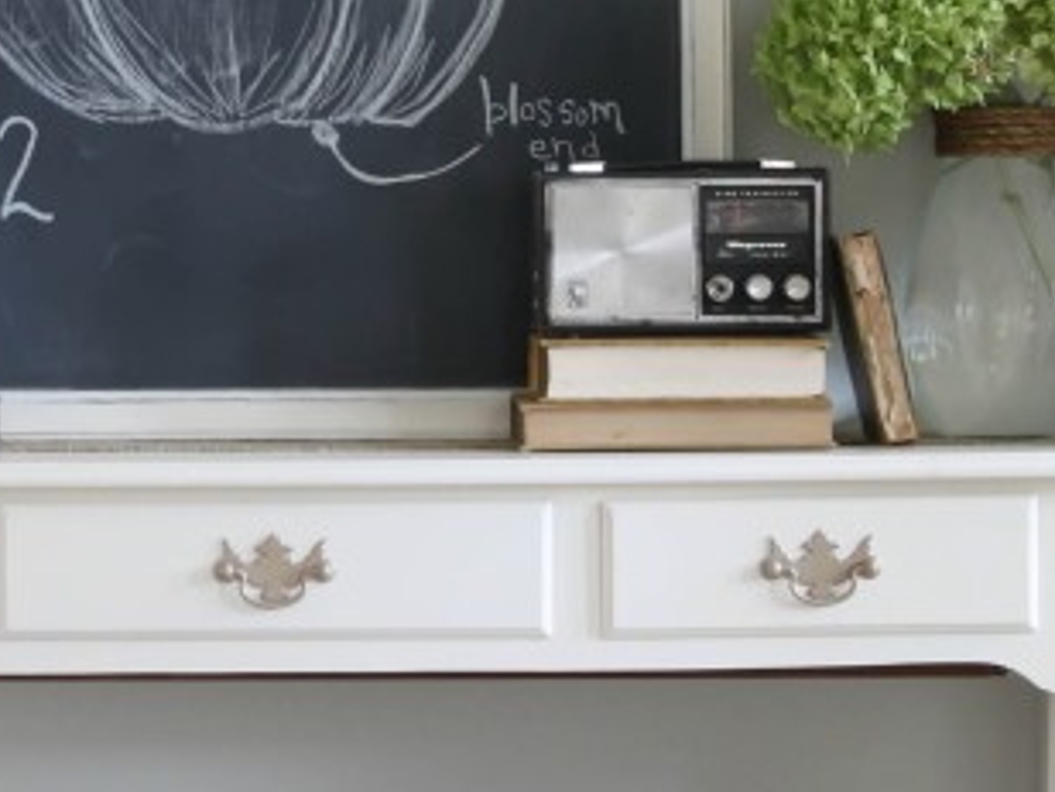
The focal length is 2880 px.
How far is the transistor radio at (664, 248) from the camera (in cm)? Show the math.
Opposite edges: (537, 248), (826, 248)
Real size: about 23.6 cm
Apparent size = 826 - 537 = 289 px
Distance from the camera = focal length * real size / apparent size = 2880 * 23.6 / 289 = 235.2 cm
